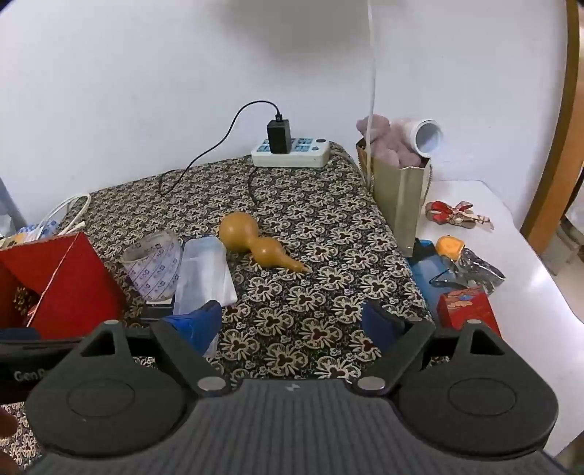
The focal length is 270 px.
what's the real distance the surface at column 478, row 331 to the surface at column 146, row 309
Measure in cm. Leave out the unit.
34.6
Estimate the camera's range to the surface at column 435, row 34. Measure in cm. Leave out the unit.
46.9
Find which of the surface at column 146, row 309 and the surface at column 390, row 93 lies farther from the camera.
surface at column 390, row 93
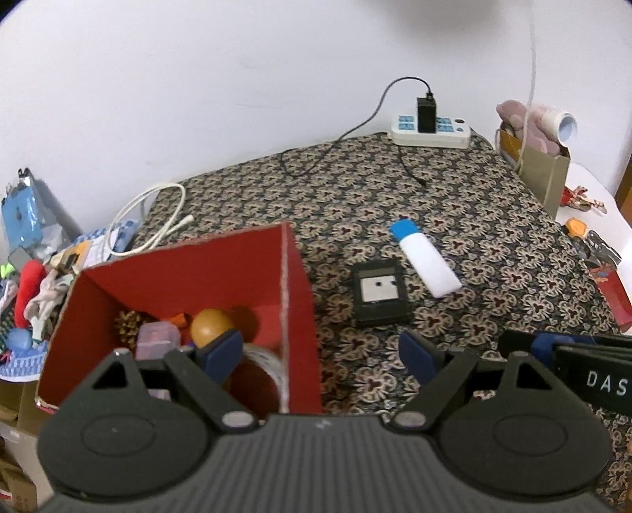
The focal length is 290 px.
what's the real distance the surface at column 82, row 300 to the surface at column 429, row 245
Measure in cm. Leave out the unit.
45.3
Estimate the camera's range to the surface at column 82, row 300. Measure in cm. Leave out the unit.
27.4
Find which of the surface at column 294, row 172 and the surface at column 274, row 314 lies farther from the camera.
surface at column 294, row 172
